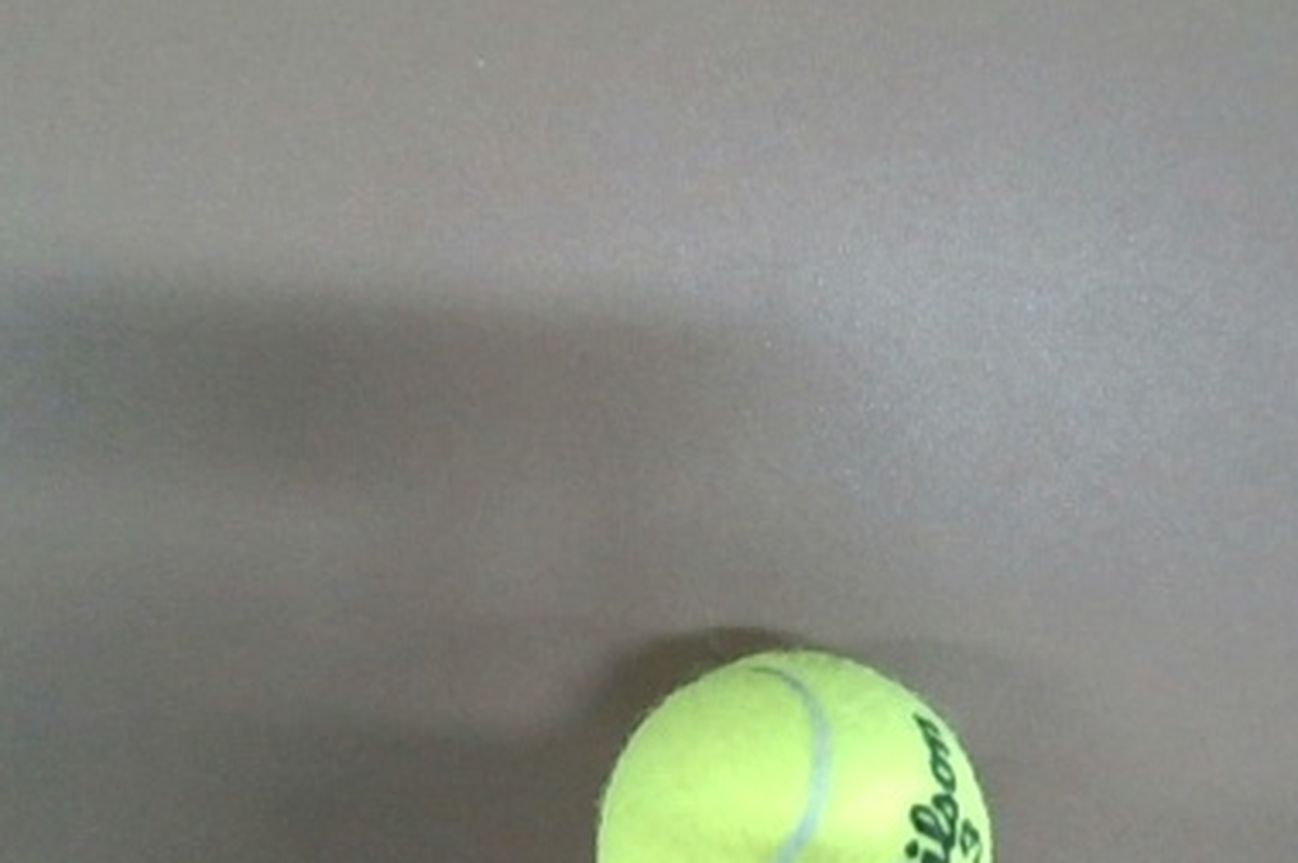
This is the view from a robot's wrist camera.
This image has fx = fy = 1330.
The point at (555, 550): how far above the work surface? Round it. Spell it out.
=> Zero inches.
